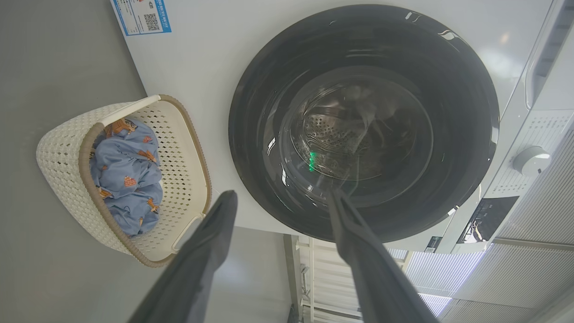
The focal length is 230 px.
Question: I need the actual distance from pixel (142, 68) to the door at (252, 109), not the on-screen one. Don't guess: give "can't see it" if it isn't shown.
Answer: I'd say 24.9 cm.

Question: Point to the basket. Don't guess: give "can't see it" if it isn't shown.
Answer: (60, 146)

